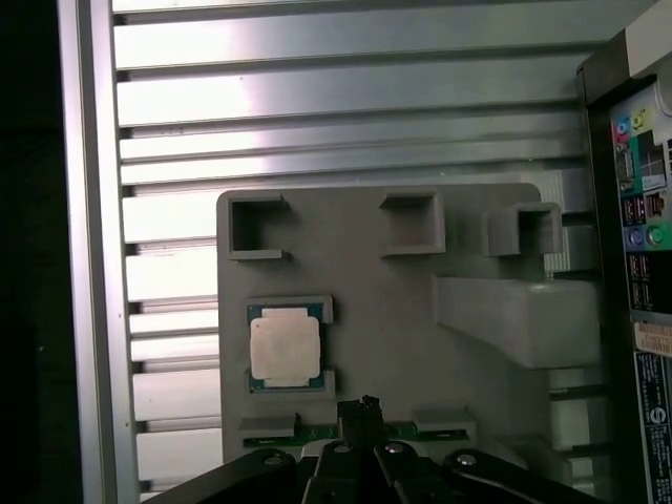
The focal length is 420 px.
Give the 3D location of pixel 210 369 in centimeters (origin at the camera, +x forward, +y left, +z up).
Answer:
(27.9, 8.3, -7.6)

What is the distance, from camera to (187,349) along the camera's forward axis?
0.28 m

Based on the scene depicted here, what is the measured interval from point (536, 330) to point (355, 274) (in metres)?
0.15

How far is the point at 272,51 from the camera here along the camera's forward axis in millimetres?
286

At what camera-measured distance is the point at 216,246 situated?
0.28 meters

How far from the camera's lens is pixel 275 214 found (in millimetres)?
277

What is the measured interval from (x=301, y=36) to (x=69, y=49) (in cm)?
16.0

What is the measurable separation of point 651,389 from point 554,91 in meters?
0.21

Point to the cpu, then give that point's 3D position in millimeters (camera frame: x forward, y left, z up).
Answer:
(285, 348), at (258, 30, -57)

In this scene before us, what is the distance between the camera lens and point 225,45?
0.29 meters

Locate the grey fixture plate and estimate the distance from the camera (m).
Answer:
[389, 316], 0.275 m

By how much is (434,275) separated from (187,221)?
0.17 m

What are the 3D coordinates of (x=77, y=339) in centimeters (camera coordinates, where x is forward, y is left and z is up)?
(27.8, 17.3, -5.6)

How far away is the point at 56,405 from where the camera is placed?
1100mm

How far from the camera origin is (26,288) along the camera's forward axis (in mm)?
1104

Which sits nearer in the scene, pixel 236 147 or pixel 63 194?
pixel 236 147

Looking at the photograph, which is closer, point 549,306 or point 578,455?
point 549,306

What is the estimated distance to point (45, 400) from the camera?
1.10 m

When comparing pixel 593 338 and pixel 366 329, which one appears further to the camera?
pixel 366 329
